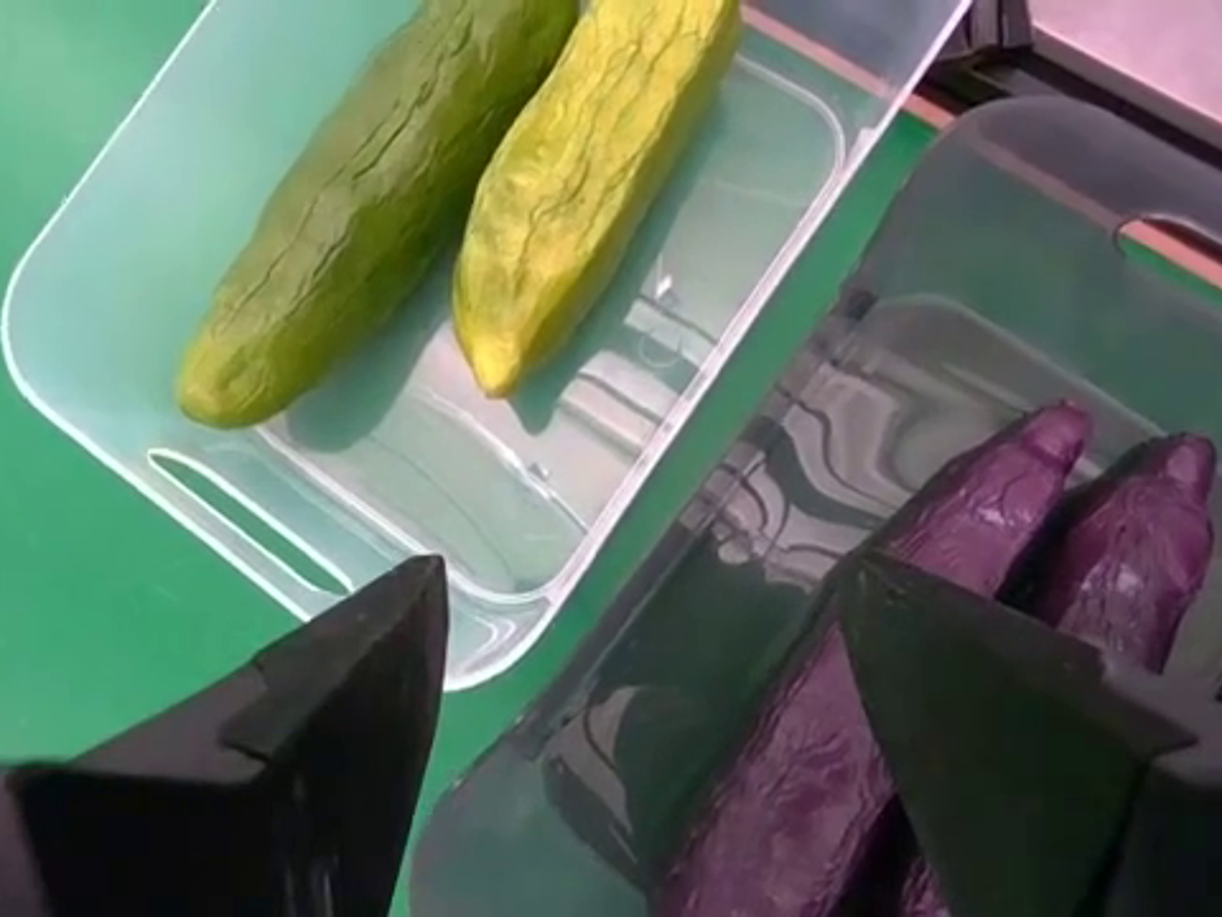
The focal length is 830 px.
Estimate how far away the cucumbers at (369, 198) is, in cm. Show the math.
Physical size: about 4.4 cm
Opposite edges: (300, 151), (441, 247)
Apparent size = sqrt((441 - 300)^2 + (247 - 151)^2) = 171 px
Distance = focal length * physical size / apparent size = 830 * 4.4 / 171 = 21.4 cm
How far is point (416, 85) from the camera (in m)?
0.21
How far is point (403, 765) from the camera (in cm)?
8.8
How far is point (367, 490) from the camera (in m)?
0.25
